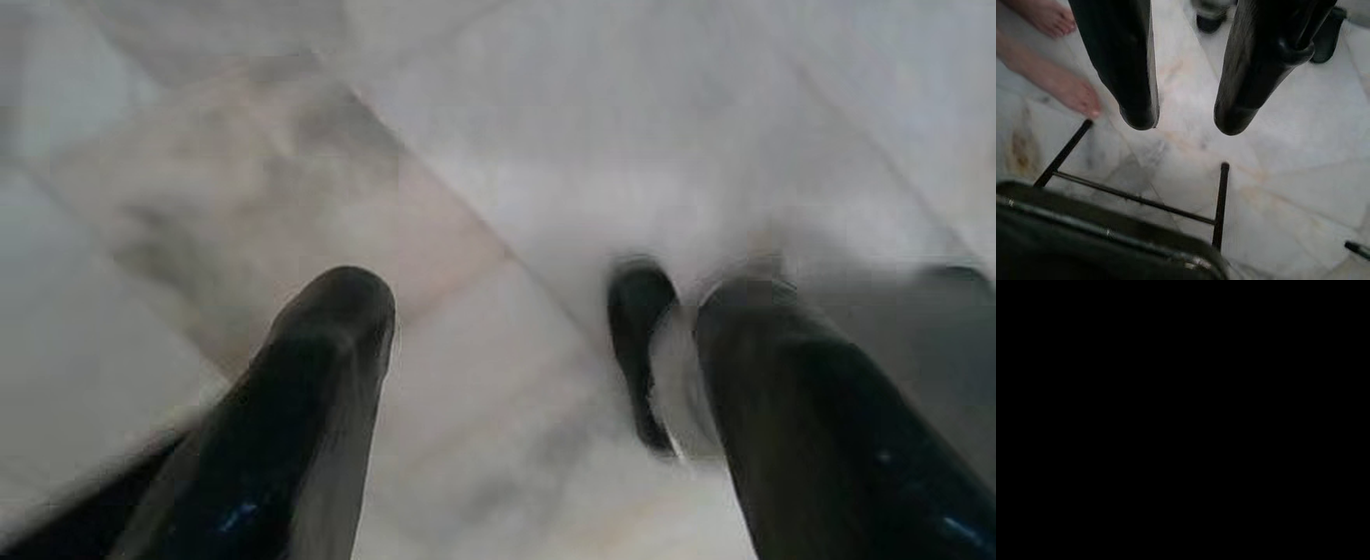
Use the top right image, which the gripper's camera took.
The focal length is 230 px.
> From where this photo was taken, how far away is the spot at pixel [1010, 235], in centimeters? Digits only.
25.3
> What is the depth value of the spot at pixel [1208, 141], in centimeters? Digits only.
61.8
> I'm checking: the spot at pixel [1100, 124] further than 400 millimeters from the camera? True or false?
true
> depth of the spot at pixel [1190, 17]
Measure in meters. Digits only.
0.556
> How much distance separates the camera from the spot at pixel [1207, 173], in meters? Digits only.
0.635
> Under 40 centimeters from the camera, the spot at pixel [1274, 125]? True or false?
false
